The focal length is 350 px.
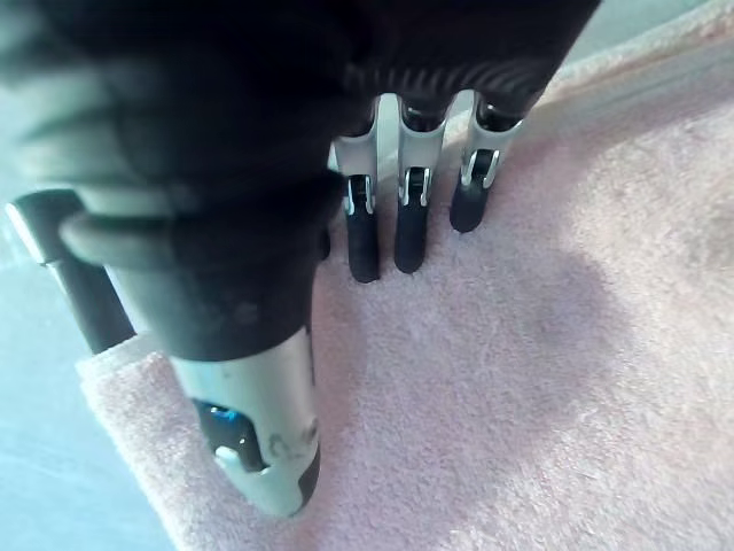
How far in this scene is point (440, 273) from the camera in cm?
18.5

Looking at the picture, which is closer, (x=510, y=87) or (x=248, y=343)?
(x=248, y=343)

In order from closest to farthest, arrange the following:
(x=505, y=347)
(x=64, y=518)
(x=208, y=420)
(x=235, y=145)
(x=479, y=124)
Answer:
1. (x=235, y=145)
2. (x=208, y=420)
3. (x=479, y=124)
4. (x=505, y=347)
5. (x=64, y=518)

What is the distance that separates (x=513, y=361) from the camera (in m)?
0.172

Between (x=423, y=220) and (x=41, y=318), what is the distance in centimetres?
22.3

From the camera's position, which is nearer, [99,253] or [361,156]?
[99,253]

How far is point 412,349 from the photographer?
7.24 inches

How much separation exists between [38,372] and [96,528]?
0.382ft

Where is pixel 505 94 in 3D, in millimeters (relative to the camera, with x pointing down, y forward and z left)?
(-56, 100, -42)

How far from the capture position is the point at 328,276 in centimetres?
19.2

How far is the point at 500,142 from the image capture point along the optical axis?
0.436 feet

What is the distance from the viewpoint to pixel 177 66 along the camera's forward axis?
3.8cm

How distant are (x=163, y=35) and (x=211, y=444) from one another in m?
0.079

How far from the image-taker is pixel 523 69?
86 mm

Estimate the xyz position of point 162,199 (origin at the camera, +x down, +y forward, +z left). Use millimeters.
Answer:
(-12, 46, 26)

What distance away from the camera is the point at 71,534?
23.8 cm

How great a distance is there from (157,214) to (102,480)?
259 mm
